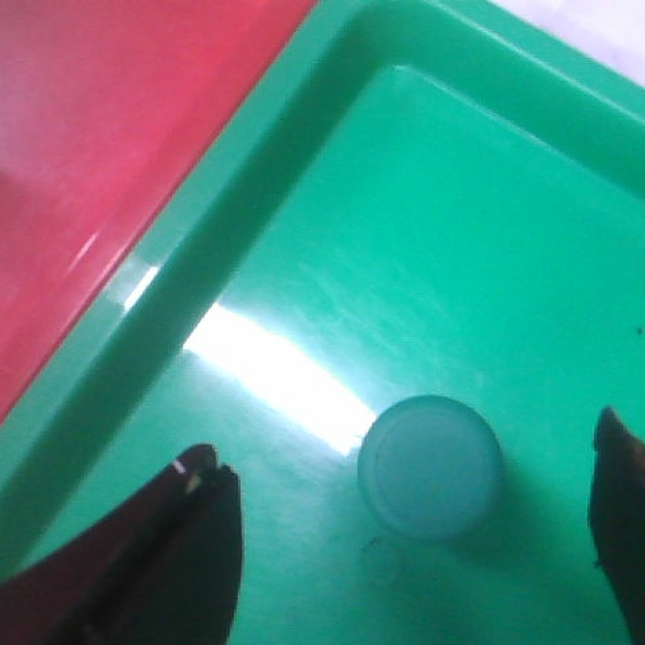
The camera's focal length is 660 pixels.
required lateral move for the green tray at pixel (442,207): right
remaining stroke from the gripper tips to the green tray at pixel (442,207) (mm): 165
